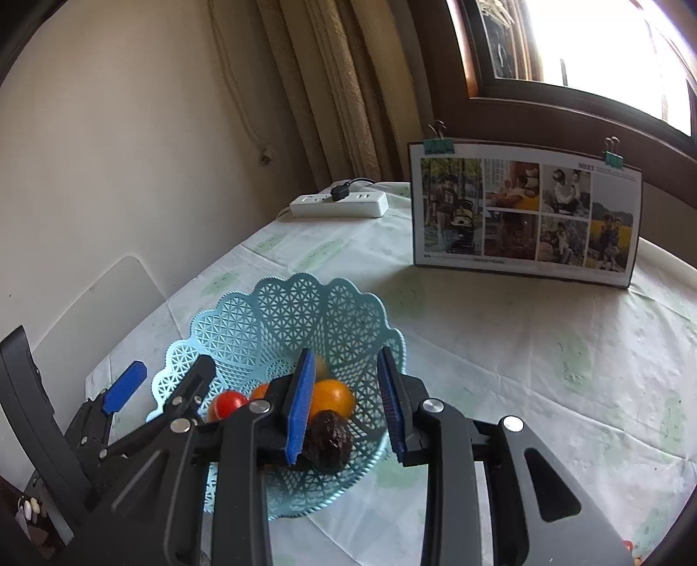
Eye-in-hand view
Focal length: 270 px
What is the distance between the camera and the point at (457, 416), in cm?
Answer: 6.9 cm
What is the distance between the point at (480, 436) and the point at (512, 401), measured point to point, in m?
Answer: 0.136 m
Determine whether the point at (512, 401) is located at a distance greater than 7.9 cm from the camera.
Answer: Yep
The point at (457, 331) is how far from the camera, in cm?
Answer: 22.7 cm
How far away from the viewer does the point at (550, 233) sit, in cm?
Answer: 22.1 cm
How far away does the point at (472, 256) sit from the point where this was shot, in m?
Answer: 0.274 m
